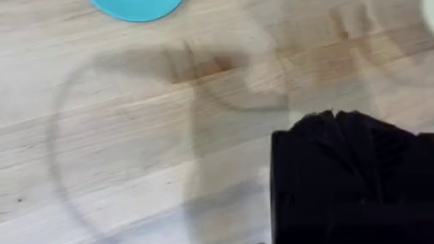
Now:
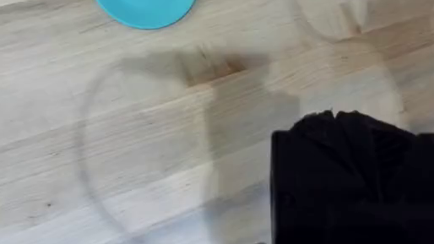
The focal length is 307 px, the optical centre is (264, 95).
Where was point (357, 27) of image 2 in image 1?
[345, 33]
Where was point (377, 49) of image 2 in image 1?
[363, 55]
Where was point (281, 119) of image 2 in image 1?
[269, 120]
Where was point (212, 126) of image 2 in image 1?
[196, 124]
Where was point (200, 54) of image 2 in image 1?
[187, 50]
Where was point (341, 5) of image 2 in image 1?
[330, 10]
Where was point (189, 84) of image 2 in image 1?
[175, 81]
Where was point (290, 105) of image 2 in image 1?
[278, 107]
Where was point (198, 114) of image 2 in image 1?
[183, 111]
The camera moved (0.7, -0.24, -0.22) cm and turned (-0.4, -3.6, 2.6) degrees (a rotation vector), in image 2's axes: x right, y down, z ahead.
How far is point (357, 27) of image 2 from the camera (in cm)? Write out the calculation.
Same point in image 1: (345, 33)
Lens distortion: small
With the camera's turn undone = (345, 33) rotated by (0.4, 3.6, -2.6) degrees = (363, 25)
Disparity in x = 363 - 357 = 6 px, too small to triangulate
Depth: about 40.9 cm
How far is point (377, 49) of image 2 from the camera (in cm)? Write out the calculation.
Same point in image 1: (363, 55)
Lens distortion: small
With the camera's turn undone = (363, 55) rotated by (0.4, 3.6, -2.6) degrees = (383, 47)
Disparity in x = 383 - 377 = 6 px, too small to triangulate
Depth: about 41.7 cm
